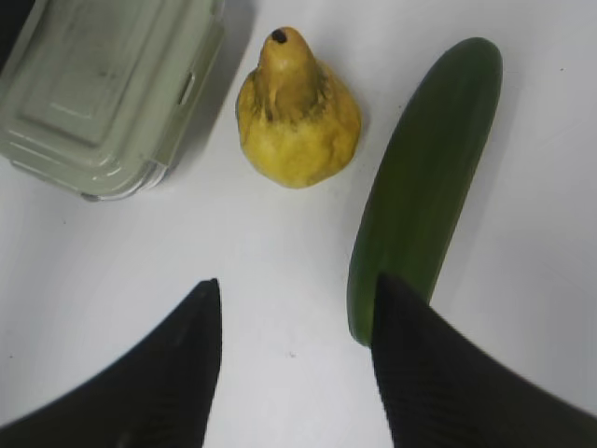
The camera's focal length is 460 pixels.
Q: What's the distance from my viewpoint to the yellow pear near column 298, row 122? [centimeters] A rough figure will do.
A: about 23 cm
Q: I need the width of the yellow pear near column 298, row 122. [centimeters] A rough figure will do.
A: about 6 cm
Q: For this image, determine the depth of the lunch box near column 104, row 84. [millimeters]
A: about 251 mm
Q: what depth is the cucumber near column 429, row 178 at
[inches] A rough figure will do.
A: about 9 in
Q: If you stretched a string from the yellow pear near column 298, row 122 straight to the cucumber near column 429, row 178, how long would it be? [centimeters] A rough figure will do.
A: about 7 cm
